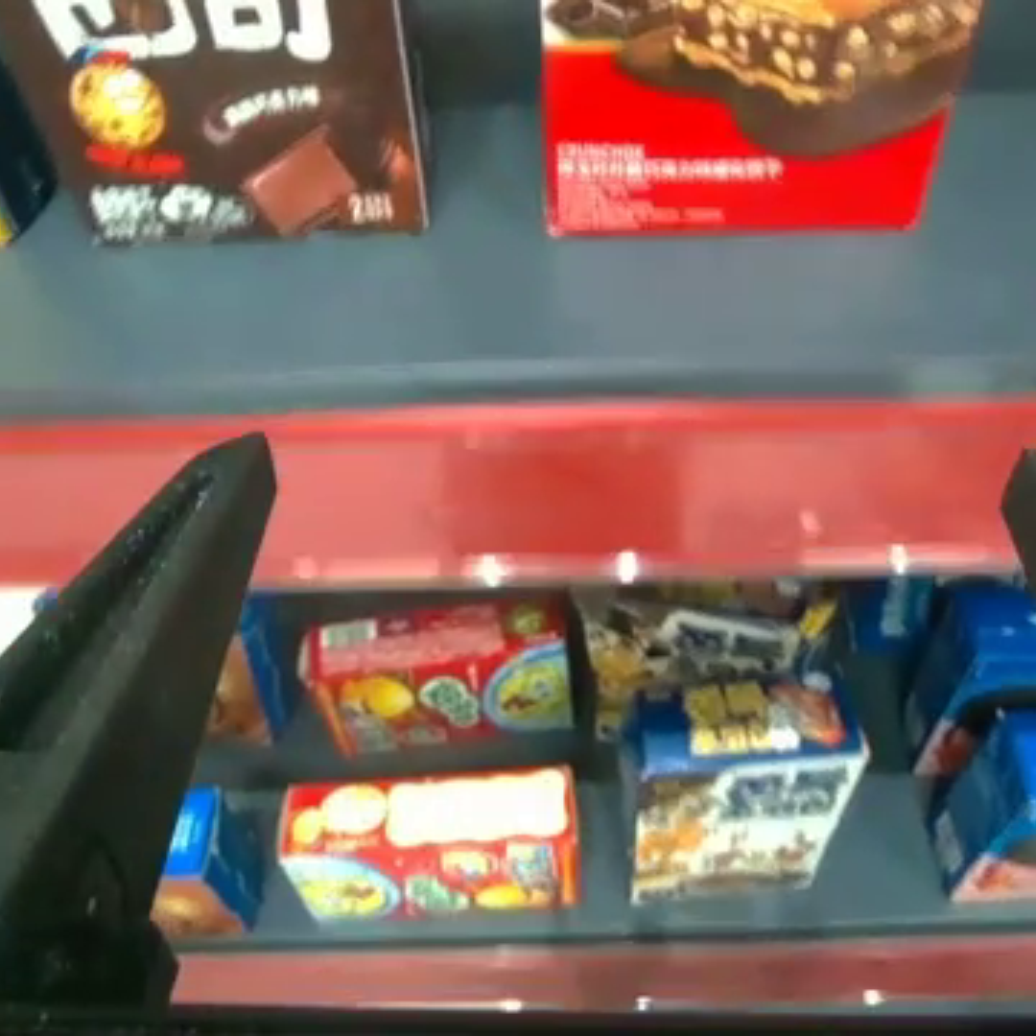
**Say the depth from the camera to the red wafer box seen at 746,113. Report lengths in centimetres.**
22.5 centimetres

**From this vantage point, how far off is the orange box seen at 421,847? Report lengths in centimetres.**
45.6 centimetres

